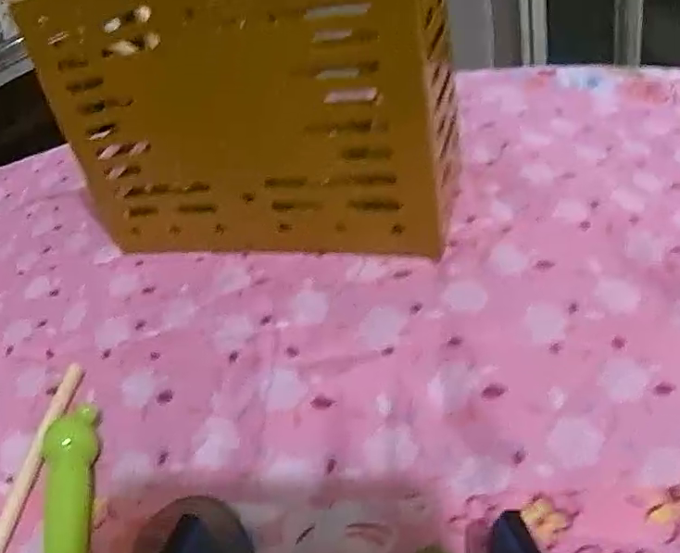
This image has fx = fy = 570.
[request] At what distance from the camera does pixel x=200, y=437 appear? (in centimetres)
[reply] 16.2 centimetres.
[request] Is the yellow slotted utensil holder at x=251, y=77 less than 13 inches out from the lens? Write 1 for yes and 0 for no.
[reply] 1
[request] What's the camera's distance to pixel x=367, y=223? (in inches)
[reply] 8.2 inches.
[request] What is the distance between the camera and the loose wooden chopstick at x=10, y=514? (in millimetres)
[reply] 147 millimetres.
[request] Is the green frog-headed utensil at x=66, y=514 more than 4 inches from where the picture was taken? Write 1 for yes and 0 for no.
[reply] 1
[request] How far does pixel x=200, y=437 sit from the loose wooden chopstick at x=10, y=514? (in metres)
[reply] 0.069 metres.
